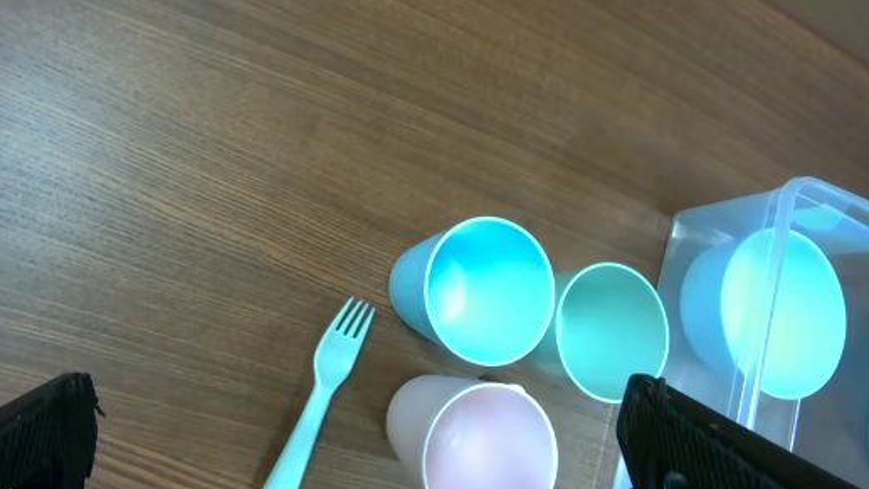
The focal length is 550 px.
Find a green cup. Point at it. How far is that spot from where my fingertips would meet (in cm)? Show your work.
Where the fingertips would meet: at (355, 401), depth ≈ 9.5 cm
Green cup: at (607, 343), depth ≈ 33.3 cm
Forward = object depth - fingertip depth = 33.3 - 9.5 = 23.8 cm
Right of the fingertips ≈ 15.2 cm
Down from the fingertips ≈ 4.9 cm
Total distance = sqrt(forward^2 + right^2 + down^2) = sqrt(23.8^2 + 15.2^2 + 4.9^2) = 28.7 cm
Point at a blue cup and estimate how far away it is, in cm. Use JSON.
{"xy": [473, 276], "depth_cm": 35.2}
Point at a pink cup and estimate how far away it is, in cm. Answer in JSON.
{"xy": [469, 431], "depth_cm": 29.2}
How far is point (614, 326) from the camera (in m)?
0.334
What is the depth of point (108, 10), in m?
0.324
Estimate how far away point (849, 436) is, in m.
0.452
